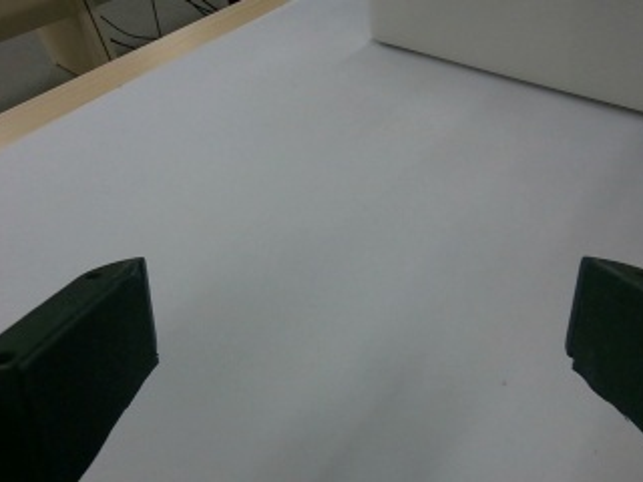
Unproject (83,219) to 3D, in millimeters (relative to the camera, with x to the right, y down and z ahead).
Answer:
(-140, -12, 255)

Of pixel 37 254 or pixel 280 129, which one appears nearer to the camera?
pixel 37 254

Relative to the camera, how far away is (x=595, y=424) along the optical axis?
0.529ft

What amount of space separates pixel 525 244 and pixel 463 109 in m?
0.13

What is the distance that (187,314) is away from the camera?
0.21m

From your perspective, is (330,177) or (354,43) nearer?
(330,177)

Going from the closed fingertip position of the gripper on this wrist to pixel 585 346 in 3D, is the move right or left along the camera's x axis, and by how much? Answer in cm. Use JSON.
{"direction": "right", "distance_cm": 4.3}

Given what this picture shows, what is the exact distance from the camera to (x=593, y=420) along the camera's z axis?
162mm

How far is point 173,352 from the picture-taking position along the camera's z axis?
0.19 meters

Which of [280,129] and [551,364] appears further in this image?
[280,129]

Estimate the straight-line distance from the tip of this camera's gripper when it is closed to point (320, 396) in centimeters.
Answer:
8.5

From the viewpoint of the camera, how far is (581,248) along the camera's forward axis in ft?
0.71

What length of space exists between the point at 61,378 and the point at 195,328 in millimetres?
139

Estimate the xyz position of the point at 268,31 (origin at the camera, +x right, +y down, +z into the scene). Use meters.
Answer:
(-0.051, -0.203, 0.419)

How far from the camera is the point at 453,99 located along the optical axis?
0.32m

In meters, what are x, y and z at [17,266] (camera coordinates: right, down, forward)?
(-0.164, 0.014, 0.234)

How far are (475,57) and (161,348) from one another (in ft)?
0.97

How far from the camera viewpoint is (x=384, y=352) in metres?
0.19

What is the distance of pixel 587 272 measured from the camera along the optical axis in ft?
0.28

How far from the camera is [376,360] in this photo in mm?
184

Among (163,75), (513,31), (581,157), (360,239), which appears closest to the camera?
(360,239)

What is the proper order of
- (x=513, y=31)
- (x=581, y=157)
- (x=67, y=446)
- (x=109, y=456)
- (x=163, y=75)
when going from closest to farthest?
(x=67, y=446), (x=109, y=456), (x=581, y=157), (x=513, y=31), (x=163, y=75)

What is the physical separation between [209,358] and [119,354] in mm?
115

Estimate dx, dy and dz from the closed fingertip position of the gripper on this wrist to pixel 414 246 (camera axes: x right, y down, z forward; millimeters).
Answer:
(37, -4, 113)

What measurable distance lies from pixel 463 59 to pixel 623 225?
17.8cm

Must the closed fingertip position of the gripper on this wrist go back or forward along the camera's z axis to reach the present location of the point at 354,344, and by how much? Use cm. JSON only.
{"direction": "forward", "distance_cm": 7.7}
